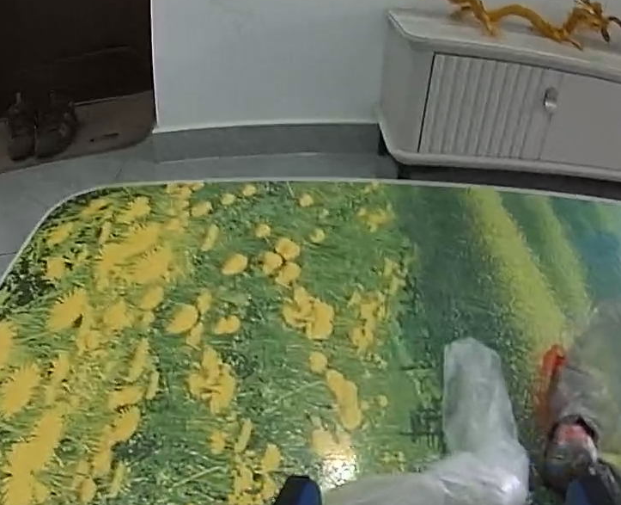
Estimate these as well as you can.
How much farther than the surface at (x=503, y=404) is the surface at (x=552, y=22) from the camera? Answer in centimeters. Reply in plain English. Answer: The surface at (x=552, y=22) is more remote from the camera than the surface at (x=503, y=404) by 102.9 cm.
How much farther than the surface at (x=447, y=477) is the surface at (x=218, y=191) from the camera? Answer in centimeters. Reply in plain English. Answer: The surface at (x=218, y=191) is more remote from the camera than the surface at (x=447, y=477) by 19.5 cm.
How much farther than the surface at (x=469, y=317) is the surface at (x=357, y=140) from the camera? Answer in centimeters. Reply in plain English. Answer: The surface at (x=357, y=140) is more remote from the camera than the surface at (x=469, y=317) by 117.8 cm.
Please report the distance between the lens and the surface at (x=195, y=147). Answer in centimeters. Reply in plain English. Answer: The camera's distance to the surface at (x=195, y=147) comes out to 142.6 cm.
